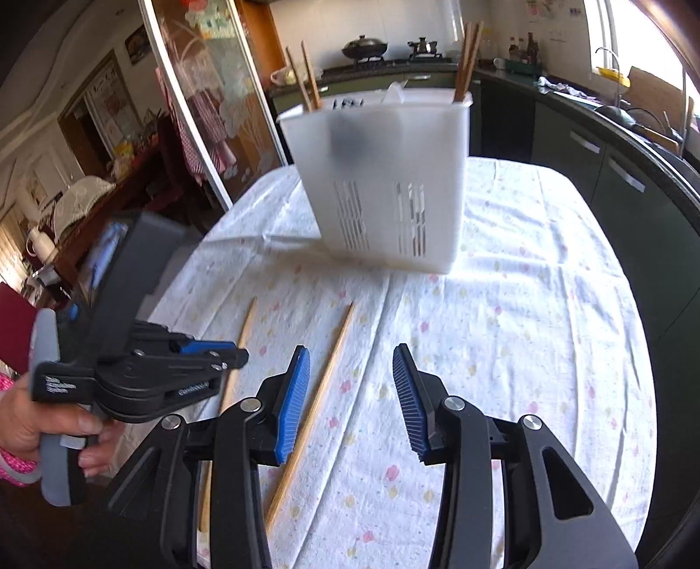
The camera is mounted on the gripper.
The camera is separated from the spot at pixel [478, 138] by 1.33 meters.
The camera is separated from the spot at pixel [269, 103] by 1.45 meters.
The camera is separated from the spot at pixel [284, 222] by 0.36 meters.
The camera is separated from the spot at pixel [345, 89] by 1.38 meters.
